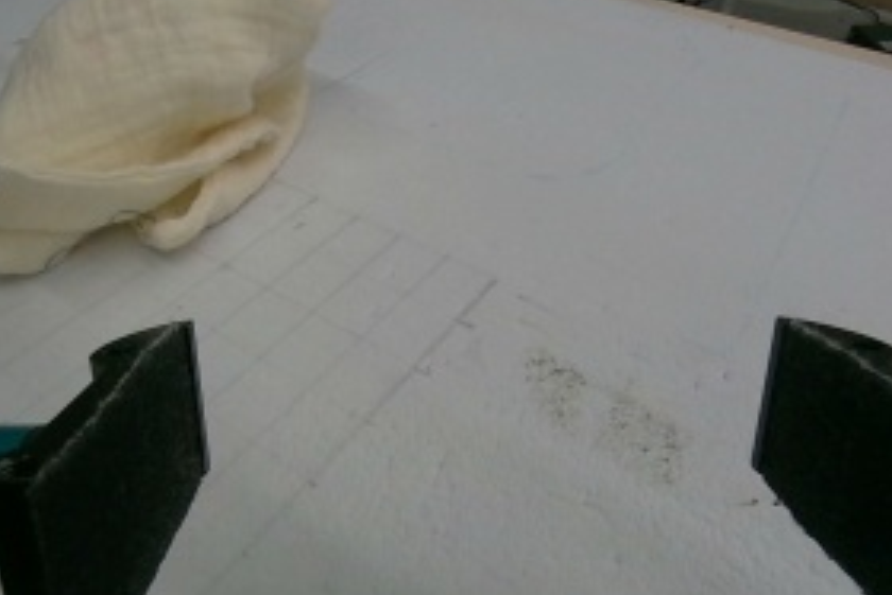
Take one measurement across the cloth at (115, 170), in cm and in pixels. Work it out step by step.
Actual size ≈ 8.4 cm
Edges: (29, 40), (168, 249)
Size in the image = sqrt((168 - 29)^2 + (249 - 40)^2) = 251 px
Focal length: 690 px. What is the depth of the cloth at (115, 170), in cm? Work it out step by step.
Distance from the camera = focal length * actual size / size in the image = 690 * 8.4 / 251 = 23.1 cm
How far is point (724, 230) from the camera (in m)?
0.254
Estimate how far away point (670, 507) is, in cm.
17.4
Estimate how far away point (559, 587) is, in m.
0.159
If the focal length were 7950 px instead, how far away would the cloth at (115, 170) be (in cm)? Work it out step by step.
Distance from the camera = focal length * actual size / size in the image = 7950 * 8.4 / 251 = 266.1 cm
